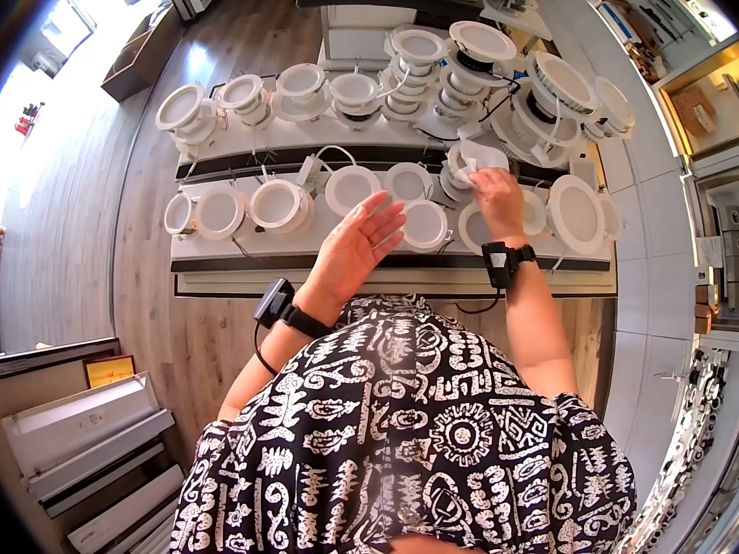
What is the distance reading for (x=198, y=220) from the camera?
403 millimetres

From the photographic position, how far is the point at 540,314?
353 millimetres

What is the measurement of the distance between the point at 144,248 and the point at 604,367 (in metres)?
3.049

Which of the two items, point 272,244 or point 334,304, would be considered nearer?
point 334,304

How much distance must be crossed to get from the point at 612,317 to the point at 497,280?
186.1 centimetres

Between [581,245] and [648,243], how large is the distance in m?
1.440

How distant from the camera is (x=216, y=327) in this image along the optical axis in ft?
4.230

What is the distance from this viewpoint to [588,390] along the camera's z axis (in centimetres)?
140.6

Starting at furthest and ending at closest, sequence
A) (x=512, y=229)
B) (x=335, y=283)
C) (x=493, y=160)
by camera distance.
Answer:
(x=493, y=160) > (x=512, y=229) > (x=335, y=283)

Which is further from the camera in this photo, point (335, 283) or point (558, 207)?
point (558, 207)

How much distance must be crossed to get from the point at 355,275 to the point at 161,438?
169.5 centimetres

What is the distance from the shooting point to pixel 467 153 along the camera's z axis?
447 millimetres

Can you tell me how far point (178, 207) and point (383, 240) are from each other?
417 mm

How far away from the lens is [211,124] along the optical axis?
50.1 cm

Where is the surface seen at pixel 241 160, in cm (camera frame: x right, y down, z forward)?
(-26.3, -23.8, 50.4)

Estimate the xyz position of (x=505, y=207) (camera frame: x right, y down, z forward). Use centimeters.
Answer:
(20.4, -10.8, 38.5)

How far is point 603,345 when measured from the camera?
1.416 m

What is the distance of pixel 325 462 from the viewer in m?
0.159

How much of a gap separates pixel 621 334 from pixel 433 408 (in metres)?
1.980

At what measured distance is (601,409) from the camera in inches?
55.59

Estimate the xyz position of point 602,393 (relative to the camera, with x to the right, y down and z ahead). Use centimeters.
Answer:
(166.9, 83.0, 139.8)

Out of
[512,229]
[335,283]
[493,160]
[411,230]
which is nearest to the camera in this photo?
[335,283]

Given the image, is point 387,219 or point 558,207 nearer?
point 387,219
